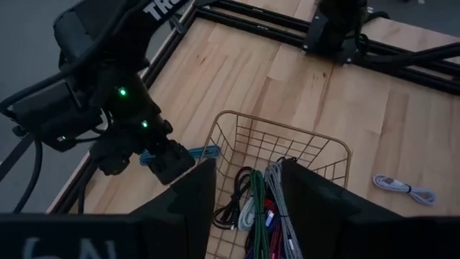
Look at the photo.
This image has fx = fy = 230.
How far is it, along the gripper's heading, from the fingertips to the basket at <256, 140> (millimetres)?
370 millimetres

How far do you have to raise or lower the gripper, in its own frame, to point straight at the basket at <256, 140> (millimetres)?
Down by 134 millimetres

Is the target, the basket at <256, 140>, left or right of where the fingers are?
Right

